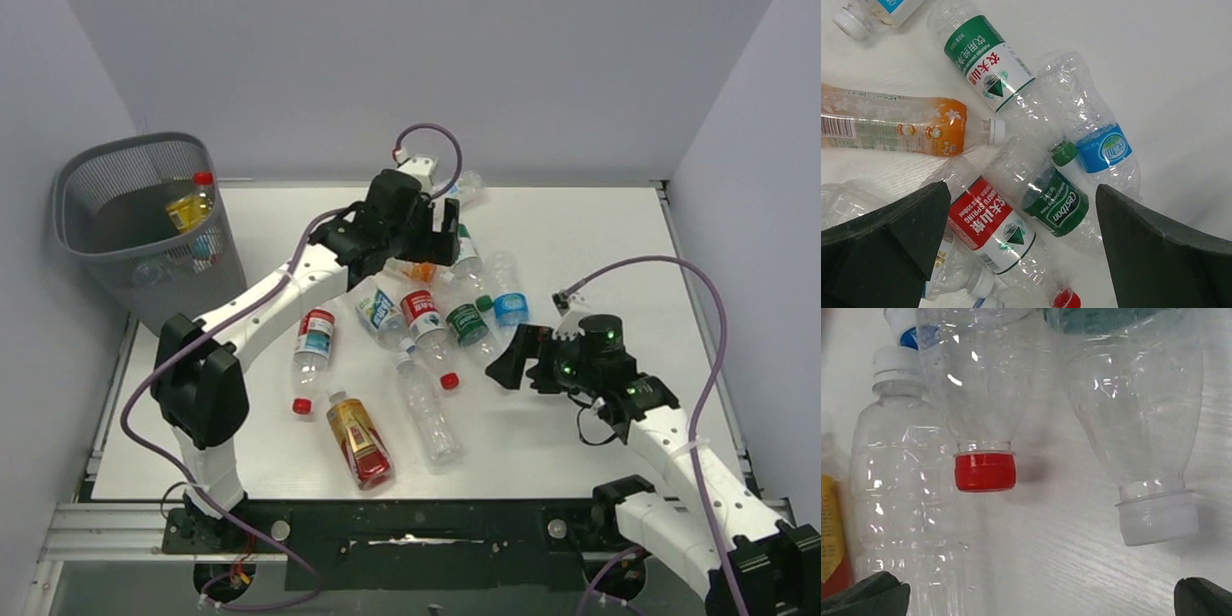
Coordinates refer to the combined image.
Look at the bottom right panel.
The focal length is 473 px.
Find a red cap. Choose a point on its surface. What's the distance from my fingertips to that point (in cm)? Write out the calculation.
Where the fingertips would meet: pixel (1039, 579), depth ≈ 14.9 cm
Red cap: pixel (984, 470), depth ≈ 24.2 cm
Ahead = object depth - fingertip depth = 24.2 - 14.9 = 9.3 cm
Right of the fingertips ≈ -3.0 cm
Down from the fingertips ≈ -4.5 cm
Straight-line distance = √(ahead² + right² + down²) = √(9.3² + (-3.0)² + (-4.5)²) = 10.8 cm
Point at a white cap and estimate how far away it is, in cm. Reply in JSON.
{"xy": [1156, 518], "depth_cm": 19.3}
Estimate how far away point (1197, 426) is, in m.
0.20
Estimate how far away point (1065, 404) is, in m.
0.26
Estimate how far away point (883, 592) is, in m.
0.13
